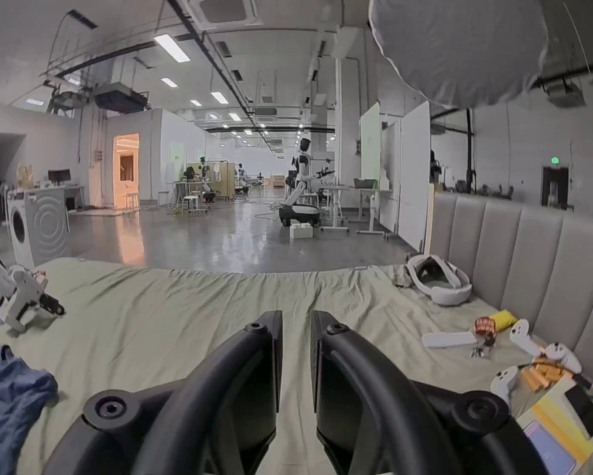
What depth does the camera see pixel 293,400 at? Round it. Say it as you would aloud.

thirty-nine centimetres

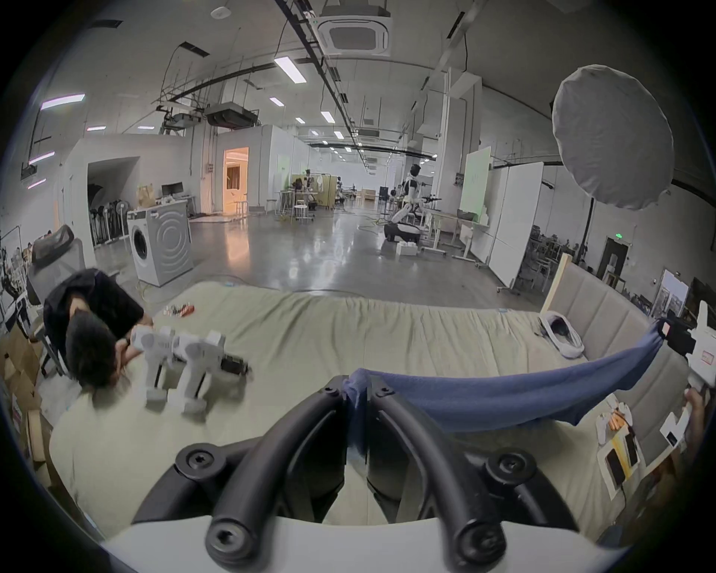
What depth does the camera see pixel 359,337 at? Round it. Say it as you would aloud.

sixty-nine centimetres

